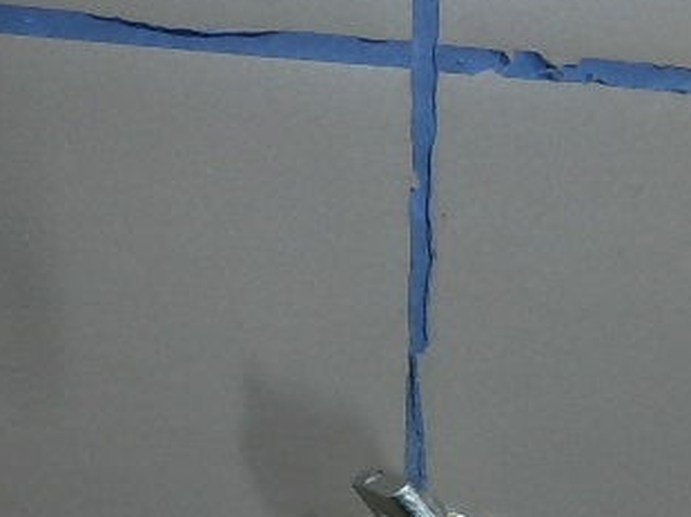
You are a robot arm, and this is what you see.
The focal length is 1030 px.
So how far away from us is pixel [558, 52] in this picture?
Roughly 379 mm from the viewpoint.
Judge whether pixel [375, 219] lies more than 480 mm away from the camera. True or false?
False.
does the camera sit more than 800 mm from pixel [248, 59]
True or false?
False.
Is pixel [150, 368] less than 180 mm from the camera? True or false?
False.
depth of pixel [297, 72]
Its depth is about 357 mm.
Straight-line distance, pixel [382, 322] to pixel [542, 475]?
Roughly 77 mm in a straight line.
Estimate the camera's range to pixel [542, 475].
Around 357 mm.
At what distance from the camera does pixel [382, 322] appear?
It's about 352 mm away.
